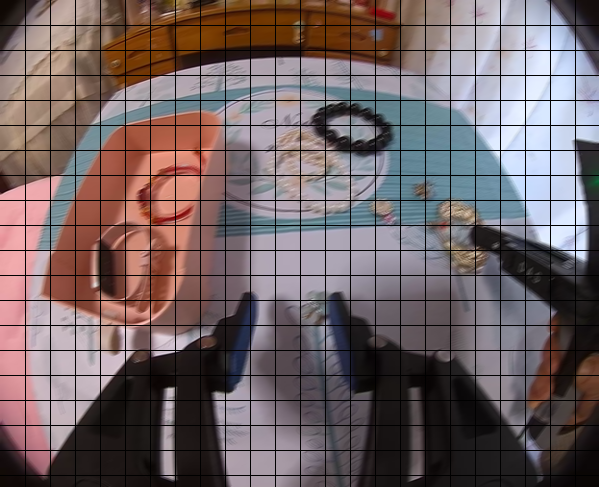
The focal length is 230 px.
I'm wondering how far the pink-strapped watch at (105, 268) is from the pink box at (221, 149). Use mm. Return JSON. {"estimate_mm": 133}
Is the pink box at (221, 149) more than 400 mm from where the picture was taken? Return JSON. {"estimate": false}
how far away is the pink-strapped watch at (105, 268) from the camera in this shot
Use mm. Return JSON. {"estimate_mm": 131}
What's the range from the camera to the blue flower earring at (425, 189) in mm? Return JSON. {"estimate_mm": 192}
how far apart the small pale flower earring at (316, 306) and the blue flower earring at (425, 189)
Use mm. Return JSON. {"estimate_mm": 150}
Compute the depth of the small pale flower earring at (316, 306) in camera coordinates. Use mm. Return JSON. {"estimate_mm": 148}
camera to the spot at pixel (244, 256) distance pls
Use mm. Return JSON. {"estimate_mm": 161}
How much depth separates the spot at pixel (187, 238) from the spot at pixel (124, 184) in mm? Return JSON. {"estimate_mm": 70}
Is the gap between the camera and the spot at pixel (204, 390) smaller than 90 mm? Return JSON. {"estimate": true}
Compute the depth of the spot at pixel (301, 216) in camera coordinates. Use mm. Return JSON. {"estimate_mm": 179}
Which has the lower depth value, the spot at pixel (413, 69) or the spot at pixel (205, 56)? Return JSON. {"estimate": "spot at pixel (413, 69)"}
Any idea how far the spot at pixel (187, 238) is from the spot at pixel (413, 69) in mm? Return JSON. {"estimate_mm": 836}
